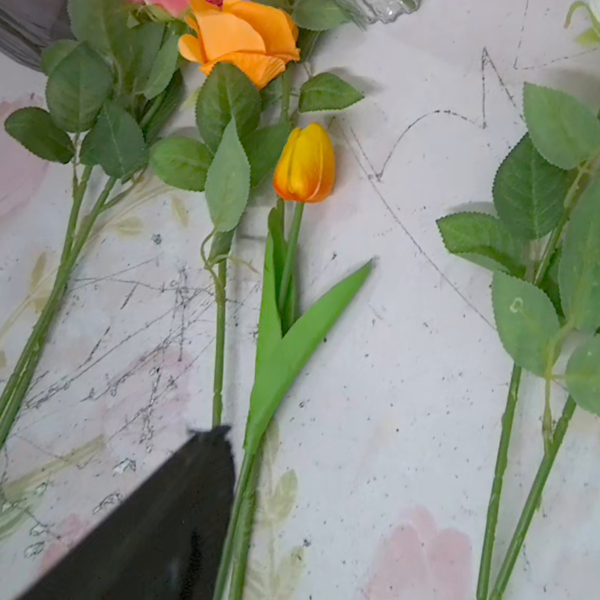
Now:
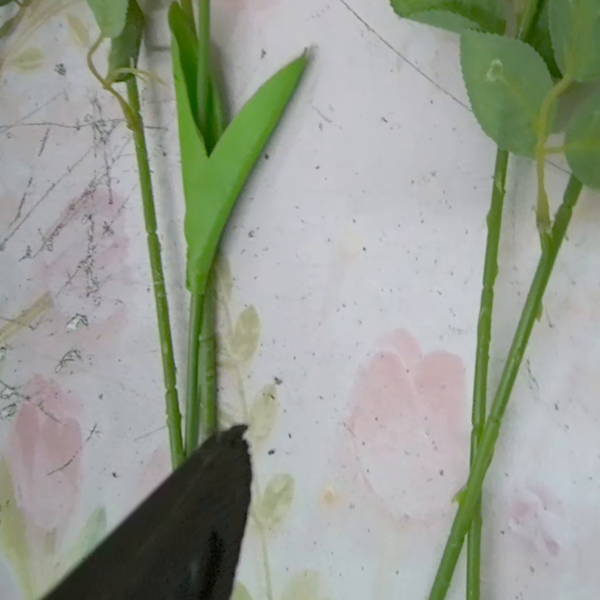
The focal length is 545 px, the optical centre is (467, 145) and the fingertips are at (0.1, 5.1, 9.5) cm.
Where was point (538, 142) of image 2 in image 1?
[546, 367]
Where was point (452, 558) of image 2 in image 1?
out of view
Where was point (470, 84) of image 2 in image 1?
[496, 311]
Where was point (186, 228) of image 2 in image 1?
[251, 394]
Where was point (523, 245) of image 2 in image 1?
[527, 443]
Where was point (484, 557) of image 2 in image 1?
out of view
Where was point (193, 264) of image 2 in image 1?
[251, 427]
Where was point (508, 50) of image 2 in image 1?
[527, 292]
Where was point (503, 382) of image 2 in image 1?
[505, 564]
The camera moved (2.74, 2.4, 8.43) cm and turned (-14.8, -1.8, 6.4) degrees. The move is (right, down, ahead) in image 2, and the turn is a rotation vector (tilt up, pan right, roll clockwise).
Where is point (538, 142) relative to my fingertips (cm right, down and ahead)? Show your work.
Same point in image 1: (546, 367)
Lens distortion: small, but non-square pixels can throw off triangulation
Estimated depth ≈ 17.2 cm
Right of the camera = (x - centre x) · depth / focal length = (538 - 467) · 17.2 / 545 = 2.2 cm
Down from the camera = (y - centre y) · depth / focal length = (142 - 145) · 17.2 / 545 = -0.1 cm
Offset = (right, down, depth) - fingertips = (2.2, -0.1, 17.2) - (0.1, 5.1, 9.5) = (2.1, -5.2, 7.7) cm
Would closing now pinch that exact spot? no
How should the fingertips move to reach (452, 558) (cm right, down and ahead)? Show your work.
Same point in image 1: out of view, so can't triangulate
Estimated depth ≈ 19.8 cm
Right of the camera ≈ -0.6 cm
Down from the camera ≈ 14.0 cm
Offset = (right, down, depth) - fingertips = (-0.6, 14.0, 19.8) - (0.1, 5.1, 9.5) = (-0.7, 8.9, 10.3) cm
Would closing now pinch that exact spot? no
